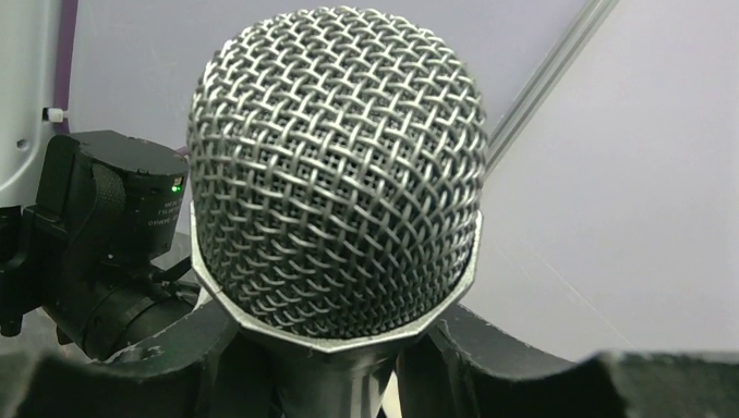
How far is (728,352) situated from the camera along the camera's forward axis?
51.9 centimetres

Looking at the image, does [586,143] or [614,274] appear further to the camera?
[586,143]

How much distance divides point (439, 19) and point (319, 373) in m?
0.71

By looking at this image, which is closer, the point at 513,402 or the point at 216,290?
the point at 513,402

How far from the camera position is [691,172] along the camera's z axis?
604mm

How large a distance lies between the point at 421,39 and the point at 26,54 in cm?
23.2

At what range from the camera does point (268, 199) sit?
66mm

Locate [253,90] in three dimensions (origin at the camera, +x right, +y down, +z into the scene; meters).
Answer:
(-0.017, -0.017, 0.068)

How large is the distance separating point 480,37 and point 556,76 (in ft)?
0.52

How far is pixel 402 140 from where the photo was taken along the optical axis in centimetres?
6.6

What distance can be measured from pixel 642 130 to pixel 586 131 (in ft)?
0.27

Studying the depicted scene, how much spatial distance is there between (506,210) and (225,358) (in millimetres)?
791

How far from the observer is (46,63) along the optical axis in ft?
0.74

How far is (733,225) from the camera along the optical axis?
1.815 ft

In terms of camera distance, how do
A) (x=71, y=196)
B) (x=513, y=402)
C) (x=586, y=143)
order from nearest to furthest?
(x=513, y=402) → (x=71, y=196) → (x=586, y=143)

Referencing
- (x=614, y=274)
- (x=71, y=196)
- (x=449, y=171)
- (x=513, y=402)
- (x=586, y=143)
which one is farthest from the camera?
(x=586, y=143)

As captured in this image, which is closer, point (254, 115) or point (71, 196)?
point (254, 115)

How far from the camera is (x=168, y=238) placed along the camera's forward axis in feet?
0.83

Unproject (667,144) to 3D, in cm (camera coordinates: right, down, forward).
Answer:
(38.8, -8.5, 63.6)

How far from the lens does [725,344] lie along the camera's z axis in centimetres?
52.3

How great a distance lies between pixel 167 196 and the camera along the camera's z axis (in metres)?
0.24

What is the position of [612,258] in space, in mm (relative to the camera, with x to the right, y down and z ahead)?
(323, 66, 648)

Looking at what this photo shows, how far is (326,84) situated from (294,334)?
0.131 feet
